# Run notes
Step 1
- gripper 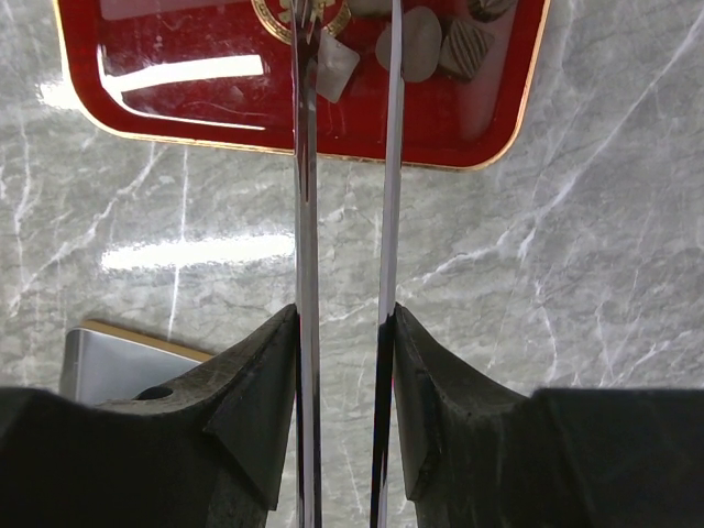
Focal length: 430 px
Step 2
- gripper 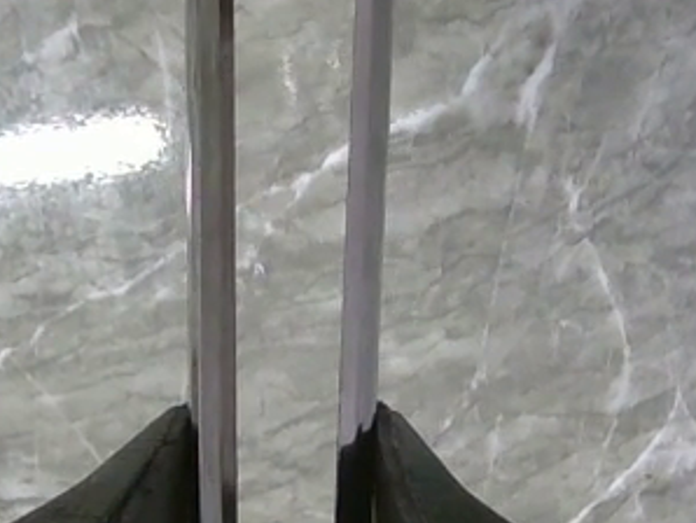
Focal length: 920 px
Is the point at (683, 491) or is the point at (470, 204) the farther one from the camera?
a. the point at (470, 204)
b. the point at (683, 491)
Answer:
b. the point at (683, 491)
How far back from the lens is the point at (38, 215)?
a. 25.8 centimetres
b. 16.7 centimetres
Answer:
a. 25.8 centimetres
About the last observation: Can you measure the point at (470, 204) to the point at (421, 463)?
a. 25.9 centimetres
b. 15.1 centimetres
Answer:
b. 15.1 centimetres
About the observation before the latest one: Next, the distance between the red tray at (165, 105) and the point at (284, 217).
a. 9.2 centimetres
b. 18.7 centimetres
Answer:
a. 9.2 centimetres
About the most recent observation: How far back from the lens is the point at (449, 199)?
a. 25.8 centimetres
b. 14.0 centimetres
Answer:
a. 25.8 centimetres
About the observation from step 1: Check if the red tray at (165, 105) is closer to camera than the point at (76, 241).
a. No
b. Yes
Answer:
b. Yes
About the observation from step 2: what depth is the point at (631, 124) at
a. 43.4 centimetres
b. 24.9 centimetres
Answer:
b. 24.9 centimetres
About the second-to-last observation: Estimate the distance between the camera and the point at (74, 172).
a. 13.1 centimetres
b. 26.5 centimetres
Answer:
b. 26.5 centimetres
